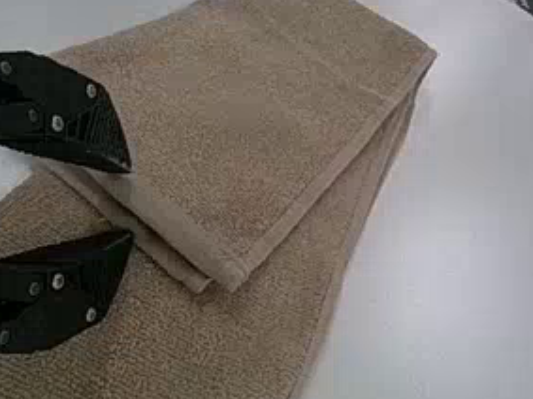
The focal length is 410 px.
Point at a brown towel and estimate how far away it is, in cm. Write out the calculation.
Pixel: (258, 83)
Opposite edges: (149, 25), (326, 186)
Size in pixels = √((326 - 149)² + (186 - 25)²) = 239 px
Actual size ≈ 16.5 cm
Depth = focal length · actual size / size in pixels = 410 · 16.5 / 239 = 28.3 cm
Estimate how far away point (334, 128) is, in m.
0.284
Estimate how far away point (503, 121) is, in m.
0.413
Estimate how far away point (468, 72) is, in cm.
44.3
